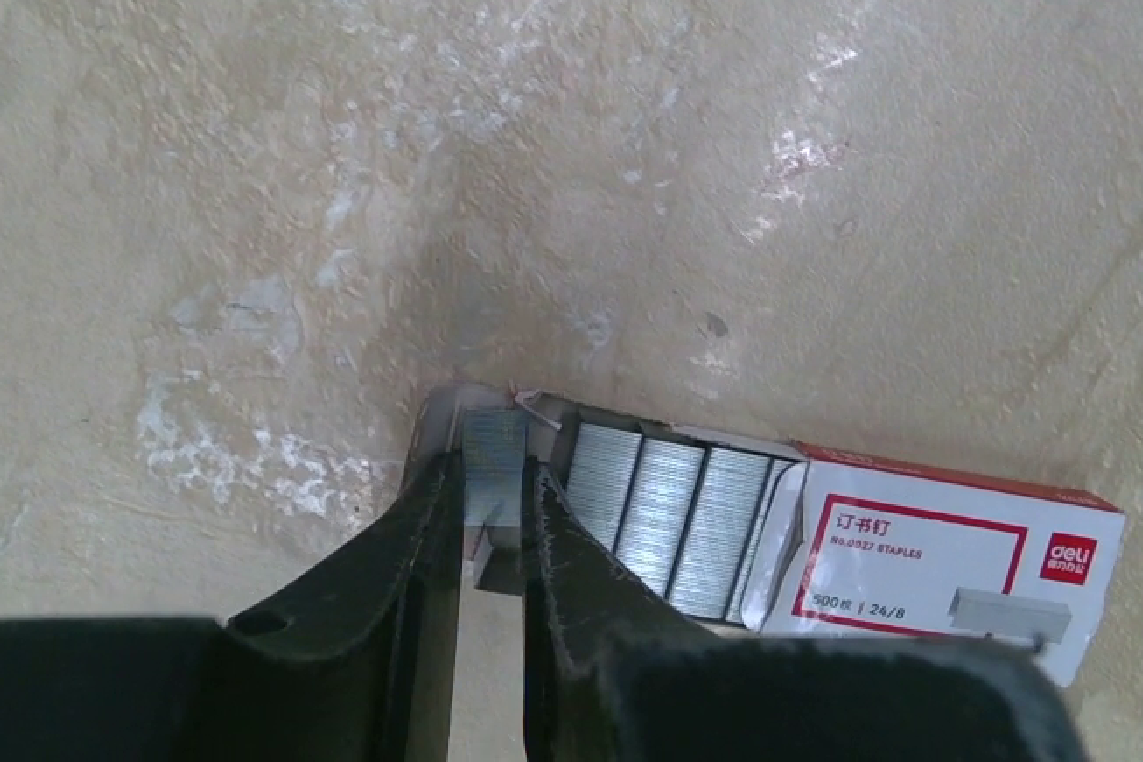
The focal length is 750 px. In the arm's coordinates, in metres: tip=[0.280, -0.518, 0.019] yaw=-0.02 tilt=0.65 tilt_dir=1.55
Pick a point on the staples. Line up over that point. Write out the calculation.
Staples: pixel (494, 456)
Where the gripper would land: (493, 463)
Gap right in the image ≈ 0.001 m
Gap up in the image ≈ 0.003 m
Image right, in the arm's axes = (cos(yaw), sin(yaw)) = (cos(-0.02), sin(-0.02)) = (1.000, -0.020)
Image up, in the arm's axes = (-sin(yaw), cos(yaw)) = (0.020, 1.000)
Move = gap right × image right + gap up × image up = 0.001 × (1.000, -0.020) + 0.003 × (0.020, 1.000) = (0.001, 0.003) m
New position = tip + move = (0.280, -0.518) + (0.001, 0.003) = (0.281, -0.515) m
Length of the move = √(0.001² + 0.003²) = 0.003 m
Lined up to begin with (within 0.02 m)? 0.003 < 0.02, so yes
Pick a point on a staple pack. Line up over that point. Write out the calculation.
Staple pack: pixel (935, 552)
Where the gripper would land: (493, 463)
Gap right in the image ≈ 0.087 m
Gap up in the image ≈ -0.015 m
Image right, in the arm's axes = (cos(yaw), sin(yaw)) = (cos(-0.02), sin(-0.02)) = (1.000, -0.020)
Image up, in the arm's axes = (-sin(yaw), cos(yaw)) = (0.020, 1.000)
Move = gap right × image right + gap up × image up = 0.087 × (1.000, -0.020) + (-0.015) × (0.020, 1.000) = (0.087, -0.017) m
New position = tip + move = (0.280, -0.518) + (0.087, -0.017) = (0.367, -0.535) m
Length of the move = √(0.087² + (-0.017)²) = 0.089 m
Lined up to begin with (within 0.02 m)? 0.089 ≥ 0.02, so no
